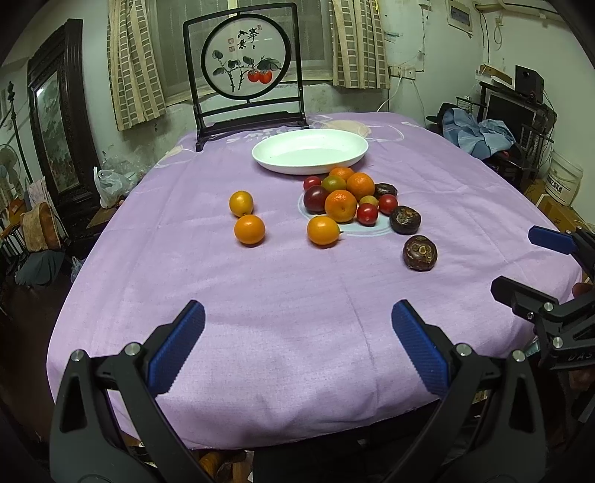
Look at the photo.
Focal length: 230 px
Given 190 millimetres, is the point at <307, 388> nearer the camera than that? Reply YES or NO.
YES

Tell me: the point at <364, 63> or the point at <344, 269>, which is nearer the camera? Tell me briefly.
It looks like the point at <344, 269> is nearer.

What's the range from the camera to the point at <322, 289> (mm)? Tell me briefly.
Its depth is about 227 millimetres.

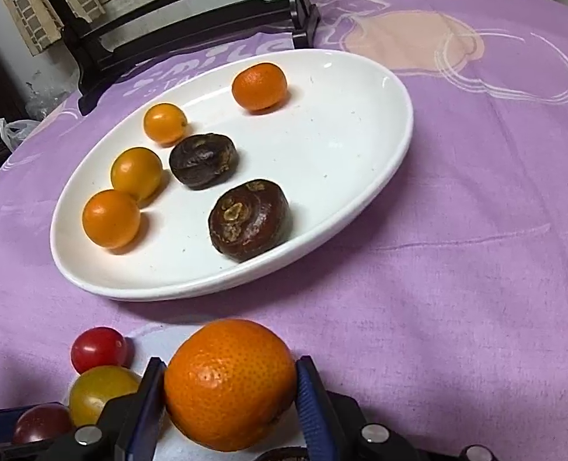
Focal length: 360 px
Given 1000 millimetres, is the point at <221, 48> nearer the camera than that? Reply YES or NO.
YES

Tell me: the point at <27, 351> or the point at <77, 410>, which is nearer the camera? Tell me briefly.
It looks like the point at <77, 410> is nearer.

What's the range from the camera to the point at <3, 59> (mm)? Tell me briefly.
Its depth is about 1109 millimetres.

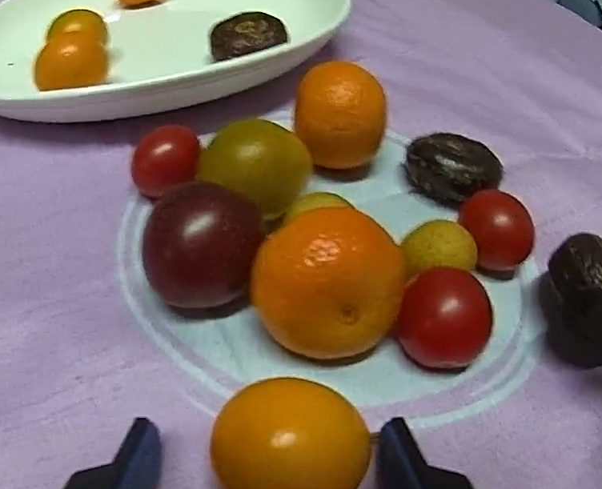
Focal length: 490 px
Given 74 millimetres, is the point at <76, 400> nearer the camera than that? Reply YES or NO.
NO

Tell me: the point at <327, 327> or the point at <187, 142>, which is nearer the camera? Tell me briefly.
It looks like the point at <327, 327> is nearer.

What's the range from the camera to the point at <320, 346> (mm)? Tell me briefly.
Its depth is about 132 millimetres.

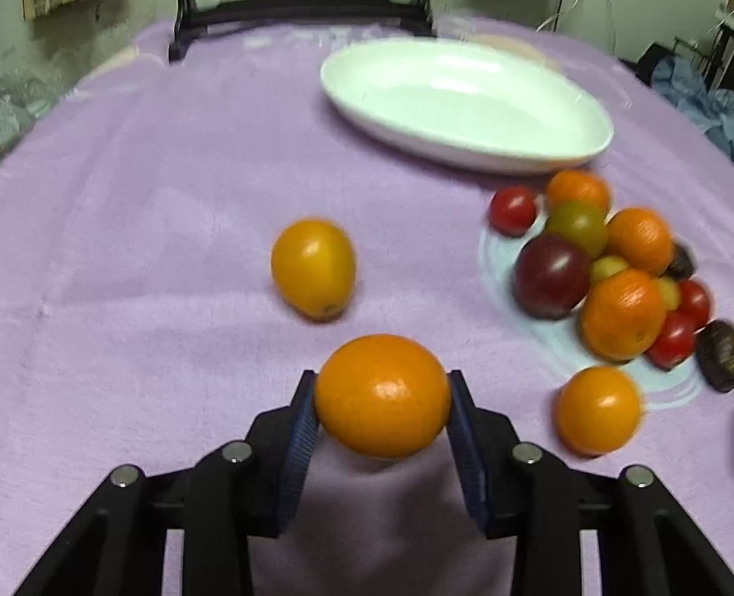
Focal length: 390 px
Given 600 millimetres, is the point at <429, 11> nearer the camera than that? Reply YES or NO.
YES

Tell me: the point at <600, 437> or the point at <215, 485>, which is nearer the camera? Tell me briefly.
It looks like the point at <215, 485> is nearer.

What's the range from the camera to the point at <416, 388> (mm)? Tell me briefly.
Its depth is about 99 millimetres.

